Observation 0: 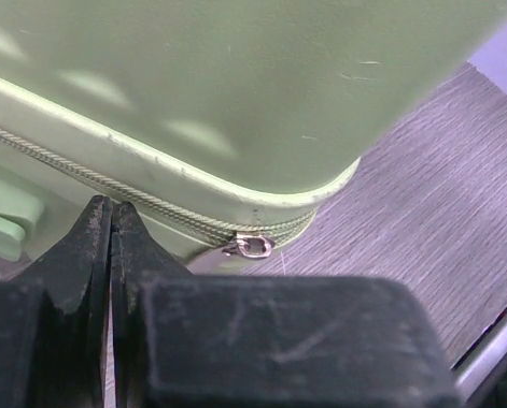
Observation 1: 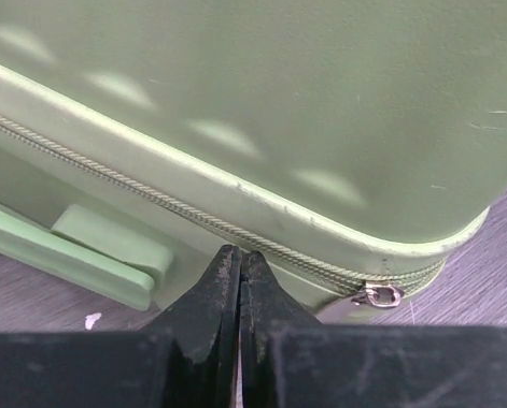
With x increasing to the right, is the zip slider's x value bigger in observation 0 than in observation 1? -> No.
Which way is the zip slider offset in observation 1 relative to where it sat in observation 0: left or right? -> Right.
